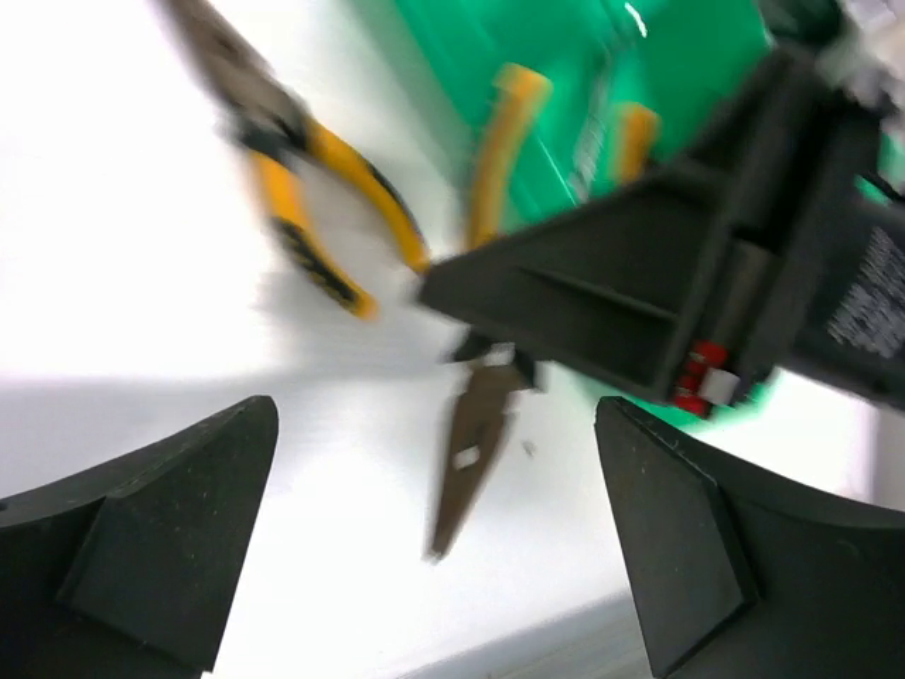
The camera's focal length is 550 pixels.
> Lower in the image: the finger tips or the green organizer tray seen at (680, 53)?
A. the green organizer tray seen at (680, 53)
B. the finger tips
B
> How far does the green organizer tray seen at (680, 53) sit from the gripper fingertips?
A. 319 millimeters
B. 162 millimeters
A
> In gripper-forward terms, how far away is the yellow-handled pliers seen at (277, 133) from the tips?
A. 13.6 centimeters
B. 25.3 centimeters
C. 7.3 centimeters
A
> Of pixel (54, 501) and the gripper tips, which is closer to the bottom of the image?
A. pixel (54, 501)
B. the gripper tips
A
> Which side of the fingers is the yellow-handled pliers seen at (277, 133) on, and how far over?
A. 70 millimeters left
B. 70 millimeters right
A
